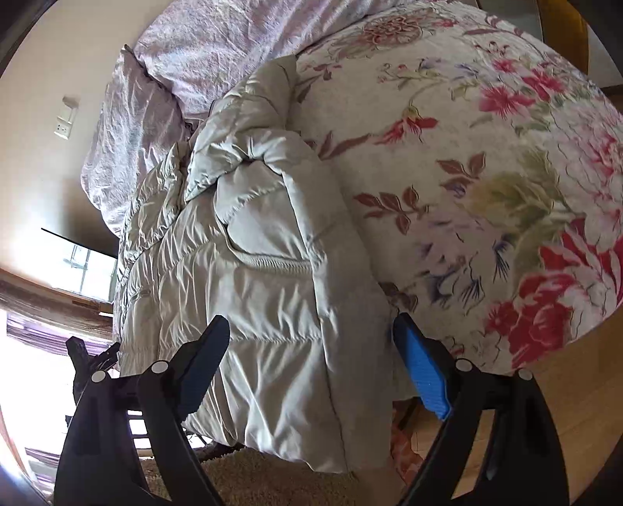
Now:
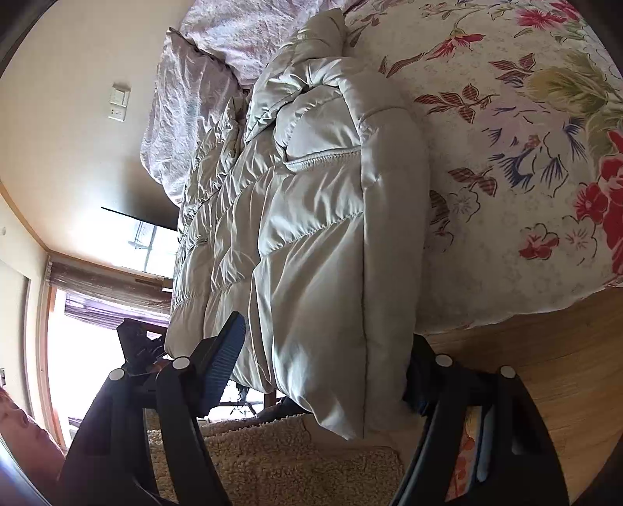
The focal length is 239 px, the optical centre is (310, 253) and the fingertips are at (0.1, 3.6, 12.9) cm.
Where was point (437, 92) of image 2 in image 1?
[378, 192]
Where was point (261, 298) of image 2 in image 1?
[228, 381]
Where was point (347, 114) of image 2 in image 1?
[294, 222]
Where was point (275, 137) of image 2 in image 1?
[215, 209]
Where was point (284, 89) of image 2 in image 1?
[224, 157]
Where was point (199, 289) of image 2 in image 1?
[148, 344]
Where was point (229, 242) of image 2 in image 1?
[176, 309]
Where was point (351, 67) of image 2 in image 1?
[295, 153]
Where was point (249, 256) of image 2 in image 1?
[197, 329]
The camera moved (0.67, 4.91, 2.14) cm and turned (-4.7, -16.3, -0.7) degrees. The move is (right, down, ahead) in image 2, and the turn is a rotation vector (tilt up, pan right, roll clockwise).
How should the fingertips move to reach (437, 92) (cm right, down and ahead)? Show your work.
Match in image 1: (378, 192)
Lens distortion: too large to triangulate
Depth by eye: about 11.1 cm
Right of the camera: about 8.2 cm
Down from the camera: about -10.3 cm
Offset = (right, down, depth) - fingertips = (8.2, -10.3, 11.1) - (0.1, 3.6, 12.9) = (8.1, -13.9, -1.8) cm
Is that point where the fingertips would close? no
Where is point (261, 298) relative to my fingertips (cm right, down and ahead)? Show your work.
Match in image 1: (228, 381)
Lens distortion: too large to triangulate
Depth by eye: about 13.1 cm
Right of the camera = (x - centre x) * depth / focal length = (261 - 310) * 13.1 / 239 = -2.7 cm
Down from the camera = (y - centre y) * depth / focal length = (298 - 253) * 13.1 / 239 = 2.5 cm
Offset = (right, down, depth) - fingertips = (-2.7, 2.5, 13.1) - (0.1, 3.6, 12.9) = (-2.8, -1.1, 0.2) cm
Is that point where the fingertips would close? maybe
